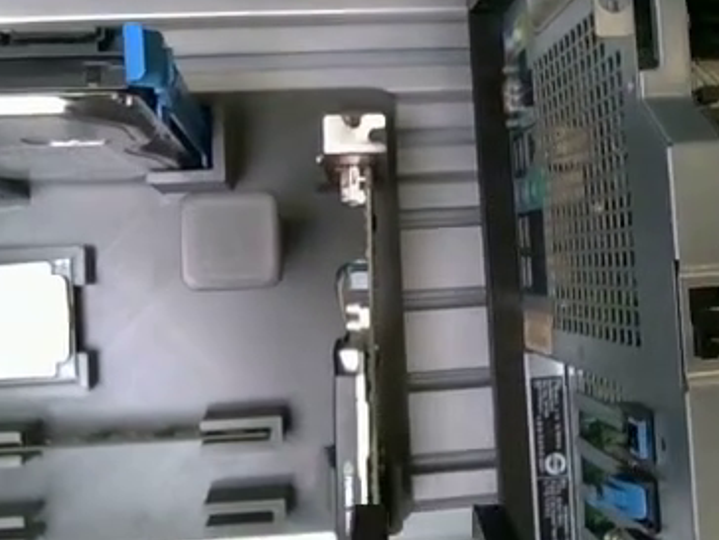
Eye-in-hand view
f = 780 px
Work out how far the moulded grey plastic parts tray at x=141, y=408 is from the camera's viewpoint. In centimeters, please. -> 36
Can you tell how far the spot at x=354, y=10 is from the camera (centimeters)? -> 37
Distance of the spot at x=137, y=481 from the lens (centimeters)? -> 36
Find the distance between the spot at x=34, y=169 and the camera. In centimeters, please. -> 31
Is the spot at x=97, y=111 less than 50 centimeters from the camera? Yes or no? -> yes
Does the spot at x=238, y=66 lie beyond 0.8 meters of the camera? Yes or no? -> no
